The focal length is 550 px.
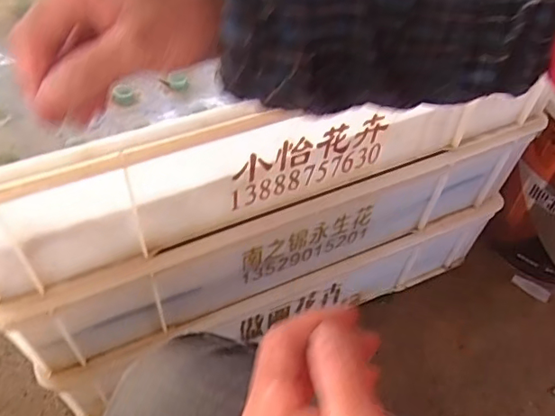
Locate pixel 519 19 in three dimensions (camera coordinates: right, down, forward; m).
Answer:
(0.137, -0.107, 0.309)

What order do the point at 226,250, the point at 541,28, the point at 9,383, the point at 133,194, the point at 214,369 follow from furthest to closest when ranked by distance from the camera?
the point at 9,383 > the point at 226,250 > the point at 133,194 > the point at 214,369 > the point at 541,28

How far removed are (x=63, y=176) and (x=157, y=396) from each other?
0.16 m

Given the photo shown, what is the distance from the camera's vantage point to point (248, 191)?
506mm

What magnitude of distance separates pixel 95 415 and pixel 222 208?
374 millimetres

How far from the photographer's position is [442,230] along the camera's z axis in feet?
2.48

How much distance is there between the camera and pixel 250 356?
378mm

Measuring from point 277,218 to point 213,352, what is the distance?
0.21 metres

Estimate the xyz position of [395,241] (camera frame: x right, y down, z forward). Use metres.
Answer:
(0.156, 0.045, 0.723)

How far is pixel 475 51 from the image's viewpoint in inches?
12.71

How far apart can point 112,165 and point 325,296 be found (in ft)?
1.44

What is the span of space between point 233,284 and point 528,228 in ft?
1.65

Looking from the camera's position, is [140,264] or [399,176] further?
[399,176]

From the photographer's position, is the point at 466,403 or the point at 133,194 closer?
the point at 133,194

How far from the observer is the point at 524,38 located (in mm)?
314

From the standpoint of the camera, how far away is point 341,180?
22.13 inches

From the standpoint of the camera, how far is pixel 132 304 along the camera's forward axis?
1.822ft

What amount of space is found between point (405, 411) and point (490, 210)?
308 mm

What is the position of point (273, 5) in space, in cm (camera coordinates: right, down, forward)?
(-0.2, -9.4, 25.5)

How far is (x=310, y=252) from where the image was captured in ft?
2.10

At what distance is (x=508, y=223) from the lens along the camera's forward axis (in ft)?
2.88

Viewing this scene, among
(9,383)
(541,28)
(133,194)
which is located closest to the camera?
(541,28)
